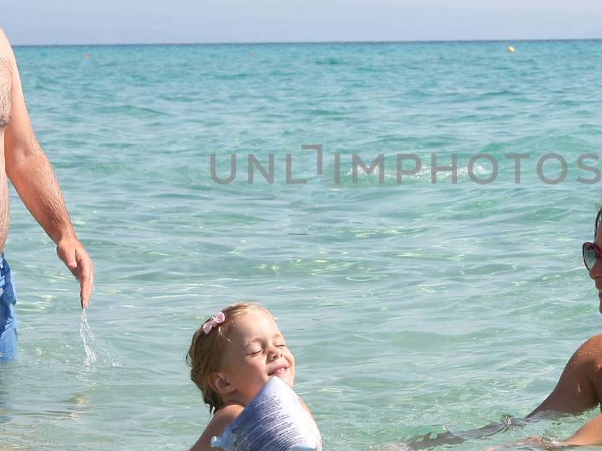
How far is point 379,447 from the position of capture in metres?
4.35

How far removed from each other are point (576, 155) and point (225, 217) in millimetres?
5908

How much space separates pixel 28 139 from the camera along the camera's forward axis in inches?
211

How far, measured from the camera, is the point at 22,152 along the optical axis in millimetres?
5365

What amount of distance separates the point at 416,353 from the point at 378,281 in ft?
5.83

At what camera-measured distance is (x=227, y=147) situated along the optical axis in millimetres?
17517

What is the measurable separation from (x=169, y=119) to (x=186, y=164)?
8.77 m

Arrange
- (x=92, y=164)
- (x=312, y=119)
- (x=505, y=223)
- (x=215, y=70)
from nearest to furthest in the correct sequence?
(x=505, y=223) → (x=92, y=164) → (x=312, y=119) → (x=215, y=70)

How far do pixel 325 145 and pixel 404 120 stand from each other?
467cm

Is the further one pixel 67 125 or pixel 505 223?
pixel 67 125

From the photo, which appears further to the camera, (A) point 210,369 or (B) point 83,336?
(B) point 83,336

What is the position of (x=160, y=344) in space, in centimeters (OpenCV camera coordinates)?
(-68, 58, 662)

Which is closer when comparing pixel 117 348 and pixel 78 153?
pixel 117 348

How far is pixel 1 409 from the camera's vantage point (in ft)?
17.1

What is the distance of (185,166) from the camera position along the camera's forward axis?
15.0m

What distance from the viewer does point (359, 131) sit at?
20181mm

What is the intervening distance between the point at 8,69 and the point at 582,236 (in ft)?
17.0

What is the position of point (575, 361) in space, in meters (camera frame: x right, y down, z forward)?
(0.91, 0.46, 4.41)

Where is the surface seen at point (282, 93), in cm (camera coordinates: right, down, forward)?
(-48, -342, 3452)

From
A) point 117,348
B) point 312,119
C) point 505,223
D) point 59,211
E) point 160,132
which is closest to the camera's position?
point 59,211

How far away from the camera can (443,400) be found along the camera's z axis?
5.41m

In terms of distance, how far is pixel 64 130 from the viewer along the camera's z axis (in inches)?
827

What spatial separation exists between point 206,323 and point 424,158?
1146cm
